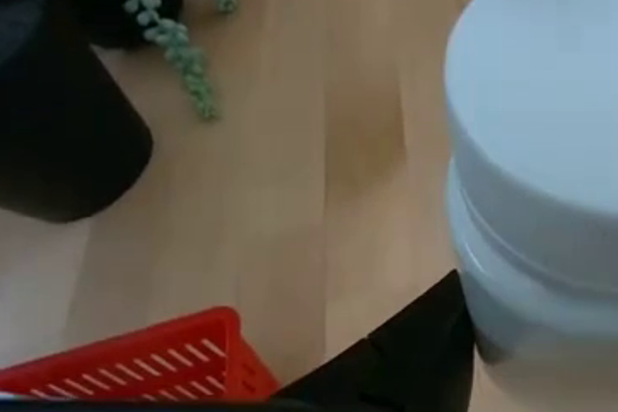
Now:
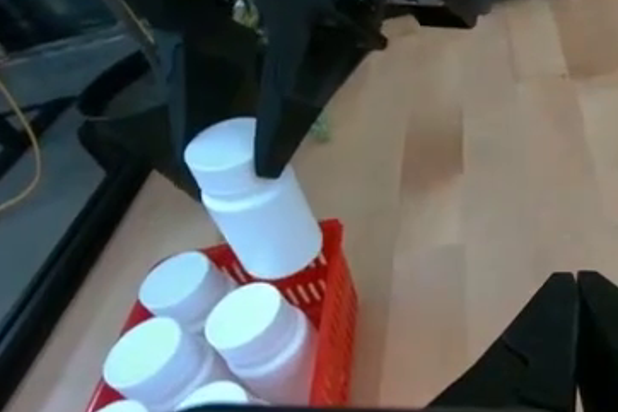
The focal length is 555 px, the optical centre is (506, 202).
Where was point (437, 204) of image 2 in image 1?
[376, 220]
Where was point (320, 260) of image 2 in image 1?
[213, 352]
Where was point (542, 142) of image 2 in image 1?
hidden
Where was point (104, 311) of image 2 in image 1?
out of view
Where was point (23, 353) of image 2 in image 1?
out of view
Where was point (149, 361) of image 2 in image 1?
out of view
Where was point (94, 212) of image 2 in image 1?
out of view
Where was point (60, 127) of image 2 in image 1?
out of view
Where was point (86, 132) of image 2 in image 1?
out of view
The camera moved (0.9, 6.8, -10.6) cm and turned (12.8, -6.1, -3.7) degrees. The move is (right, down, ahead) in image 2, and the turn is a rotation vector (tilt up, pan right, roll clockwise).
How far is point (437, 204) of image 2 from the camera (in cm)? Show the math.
In image 1: (376, 220)
Lens distortion: small
With the camera's turn undone = (376, 220) rotated by (-12.8, 6.1, 3.7) degrees = (429, 339)
Shift in y = 339 − 204 = 135 px
Pixels from centre = 339 − 202 = 137 px
Depth = (focal length × move down − pixels from centre × move ahead) / shift = (555 × 6.8 − 137 × (-10.6)) / 135 = (3774 − (-1452.2)) / 135 = 5226.2 / 135 = 38.7 cm
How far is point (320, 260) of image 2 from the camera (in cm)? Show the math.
In image 1: (213, 352)
Lens distortion: small
With the camera's turn undone = (213, 352) rotated by (-12.8, 6.1, 3.7) degrees = (251, 465)
Shift in y = 465 − 260 = 205 px
Pixels from centre = 465 − 202 = 263 px
Depth = (focal length × move down − pixels from centre × move ahead) / shift = (555 × 6.8 − 263 × (-10.6)) / 205 = (3774 − (-2787.8)) / 205 = 6561.8 / 205 = 32.0 cm
